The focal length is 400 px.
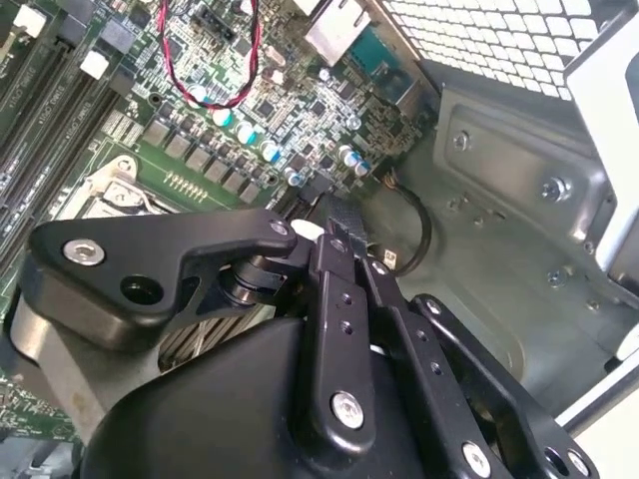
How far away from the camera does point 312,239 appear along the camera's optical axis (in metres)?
0.13

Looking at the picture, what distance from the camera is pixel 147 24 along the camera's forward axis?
152 mm

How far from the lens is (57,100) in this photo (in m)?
0.15

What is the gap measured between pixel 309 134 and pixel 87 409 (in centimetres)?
16.3

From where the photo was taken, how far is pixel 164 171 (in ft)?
0.60

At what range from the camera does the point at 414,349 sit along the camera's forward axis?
3.47 inches

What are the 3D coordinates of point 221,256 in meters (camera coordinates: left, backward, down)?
(0.023, -0.094, 0.004)

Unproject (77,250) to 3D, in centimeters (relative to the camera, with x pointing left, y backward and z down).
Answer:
(4.3, -6.9, 0.2)

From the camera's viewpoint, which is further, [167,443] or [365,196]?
[365,196]

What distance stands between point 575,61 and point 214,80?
0.471 feet

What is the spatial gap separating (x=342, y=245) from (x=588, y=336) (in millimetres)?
85

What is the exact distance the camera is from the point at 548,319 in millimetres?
140

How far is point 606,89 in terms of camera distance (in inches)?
2.76

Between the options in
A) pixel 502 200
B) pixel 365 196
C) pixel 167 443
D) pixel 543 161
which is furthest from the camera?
pixel 365 196

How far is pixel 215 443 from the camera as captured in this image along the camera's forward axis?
5.6 cm

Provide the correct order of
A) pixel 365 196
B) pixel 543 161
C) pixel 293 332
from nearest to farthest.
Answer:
pixel 293 332
pixel 543 161
pixel 365 196

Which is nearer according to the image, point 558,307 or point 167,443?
point 167,443

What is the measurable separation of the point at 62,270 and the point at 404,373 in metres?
0.07

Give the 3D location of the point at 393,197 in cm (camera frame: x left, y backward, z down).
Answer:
(-4.2, -22.2, -2.3)

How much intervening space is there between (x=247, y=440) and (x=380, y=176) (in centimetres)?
18.8

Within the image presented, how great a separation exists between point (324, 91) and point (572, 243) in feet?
0.42

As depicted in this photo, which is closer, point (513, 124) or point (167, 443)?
point (167, 443)

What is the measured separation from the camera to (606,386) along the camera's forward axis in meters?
0.12
